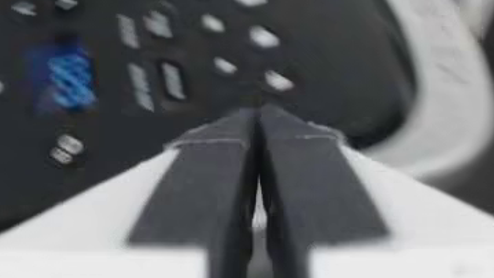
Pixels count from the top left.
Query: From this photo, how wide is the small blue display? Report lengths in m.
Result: 0.018 m
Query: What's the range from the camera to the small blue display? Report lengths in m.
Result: 0.248 m
